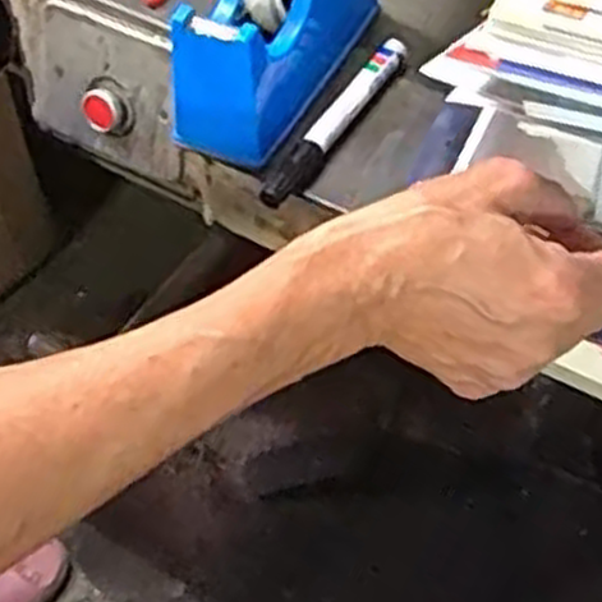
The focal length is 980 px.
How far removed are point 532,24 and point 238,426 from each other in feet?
3.653

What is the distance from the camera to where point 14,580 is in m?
1.286

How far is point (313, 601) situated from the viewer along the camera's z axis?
133.2cm

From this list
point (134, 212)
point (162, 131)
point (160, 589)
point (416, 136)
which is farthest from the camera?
point (134, 212)

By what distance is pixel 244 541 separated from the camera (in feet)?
4.520

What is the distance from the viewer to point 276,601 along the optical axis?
133.0 cm

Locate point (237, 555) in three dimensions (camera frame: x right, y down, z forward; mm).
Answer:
(-89, 355, 1368)

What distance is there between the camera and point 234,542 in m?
1.377

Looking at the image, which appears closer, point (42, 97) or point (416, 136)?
point (416, 136)

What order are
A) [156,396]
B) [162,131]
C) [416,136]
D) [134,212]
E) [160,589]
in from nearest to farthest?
[156,396] < [416,136] < [162,131] < [160,589] < [134,212]

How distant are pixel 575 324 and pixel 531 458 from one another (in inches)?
41.35

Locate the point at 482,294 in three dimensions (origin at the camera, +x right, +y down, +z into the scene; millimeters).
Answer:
(71, -2, 384)

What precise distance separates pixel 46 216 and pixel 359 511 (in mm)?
756

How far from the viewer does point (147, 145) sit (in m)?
0.689

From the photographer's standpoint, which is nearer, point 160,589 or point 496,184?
point 496,184

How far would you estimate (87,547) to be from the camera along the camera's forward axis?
138.9 cm

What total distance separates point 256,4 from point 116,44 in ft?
0.504

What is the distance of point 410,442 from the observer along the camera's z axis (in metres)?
1.436

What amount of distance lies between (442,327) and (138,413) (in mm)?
125

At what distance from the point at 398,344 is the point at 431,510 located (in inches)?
40.71

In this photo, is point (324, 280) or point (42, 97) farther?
point (42, 97)

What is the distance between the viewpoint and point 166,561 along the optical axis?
1365 mm

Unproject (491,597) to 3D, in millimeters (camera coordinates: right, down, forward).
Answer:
(260, 405, 1324)
